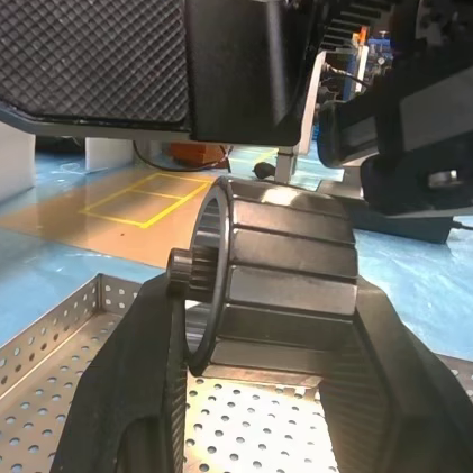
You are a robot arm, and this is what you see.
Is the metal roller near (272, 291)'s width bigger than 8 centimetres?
no

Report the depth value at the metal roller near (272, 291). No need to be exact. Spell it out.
seven centimetres

